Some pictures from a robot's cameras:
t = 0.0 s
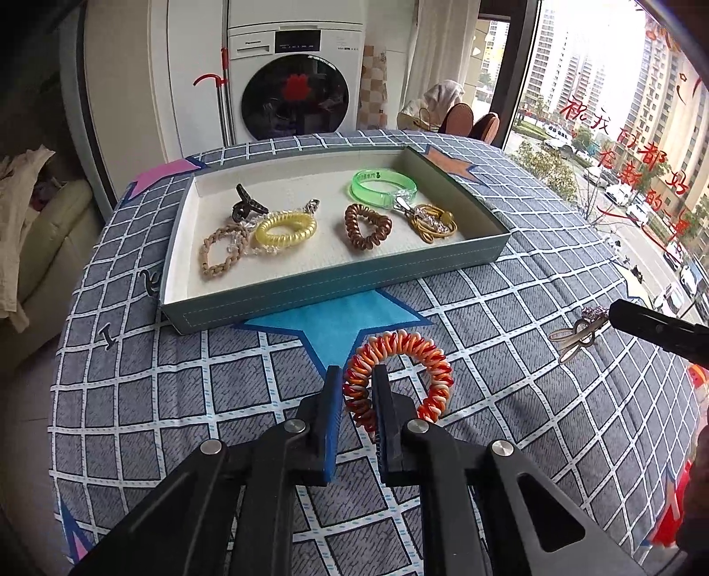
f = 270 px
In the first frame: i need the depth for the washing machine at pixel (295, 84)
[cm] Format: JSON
{"result_cm": 88.8}
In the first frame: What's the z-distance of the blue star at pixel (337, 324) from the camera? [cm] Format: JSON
{"result_cm": 18.8}
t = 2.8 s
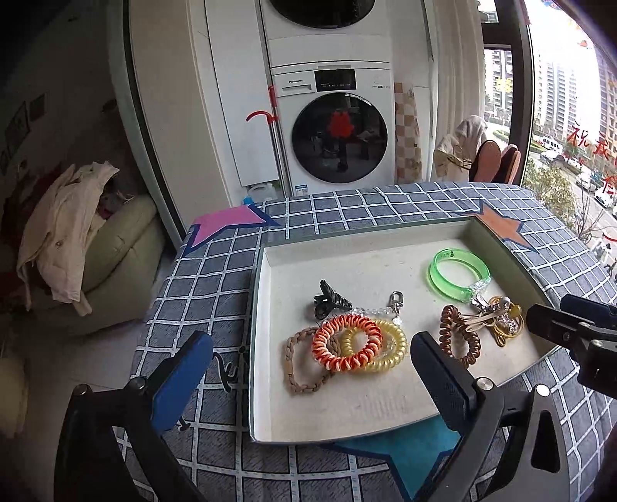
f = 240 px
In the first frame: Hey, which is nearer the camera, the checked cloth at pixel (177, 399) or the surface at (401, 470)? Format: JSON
{"result": "surface at (401, 470)"}
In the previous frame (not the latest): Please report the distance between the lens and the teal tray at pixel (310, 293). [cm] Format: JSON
{"result_cm": 18.4}
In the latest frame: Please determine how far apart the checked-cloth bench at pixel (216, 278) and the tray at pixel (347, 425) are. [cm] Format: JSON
{"result_cm": 23.3}
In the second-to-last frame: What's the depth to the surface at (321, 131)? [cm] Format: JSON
{"result_cm": 111.9}
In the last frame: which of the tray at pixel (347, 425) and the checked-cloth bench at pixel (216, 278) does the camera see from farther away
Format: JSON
{"result": "checked-cloth bench"}
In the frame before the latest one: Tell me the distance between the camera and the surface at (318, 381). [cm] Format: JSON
{"result_cm": 16.1}
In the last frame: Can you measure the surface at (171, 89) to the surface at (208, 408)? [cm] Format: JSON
{"result_cm": 97.4}
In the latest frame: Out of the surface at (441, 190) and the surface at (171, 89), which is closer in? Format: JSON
{"result": "surface at (441, 190)"}
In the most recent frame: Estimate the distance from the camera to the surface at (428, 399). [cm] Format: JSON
{"result_cm": 15.0}
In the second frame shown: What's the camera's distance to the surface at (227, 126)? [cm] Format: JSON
{"result_cm": 99.1}
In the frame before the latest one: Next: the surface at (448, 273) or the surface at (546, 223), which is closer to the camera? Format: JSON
{"result": "surface at (448, 273)"}
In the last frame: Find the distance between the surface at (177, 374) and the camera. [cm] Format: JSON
{"result_cm": 7.3}
